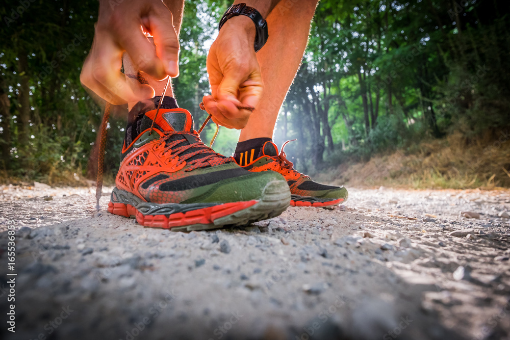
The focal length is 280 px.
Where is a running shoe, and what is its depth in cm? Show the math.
Position in the image: (186, 176)
Opposite edges: (122, 150), (278, 214)
Size in the image = √((278 - 122)² + (214 - 150)²) = 169 px
True size ≈ 24.8 cm
Distance from the camera = focal length × true size / size in the image = 280 × 24.8 / 169 = 41.1 cm
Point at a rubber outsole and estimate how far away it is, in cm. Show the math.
Position in the image: (201, 212)
Opposite edges: (108, 211), (288, 205)
Size in the image = √((288 - 108)² + (211 - 205)²) = 180 px
True size ≈ 23.9 cm
Distance from the camera = focal length × true size / size in the image = 280 × 23.9 / 180 = 37.2 cm
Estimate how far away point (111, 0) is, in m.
0.340
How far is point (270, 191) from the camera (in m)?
0.359
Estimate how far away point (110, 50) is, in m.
0.342
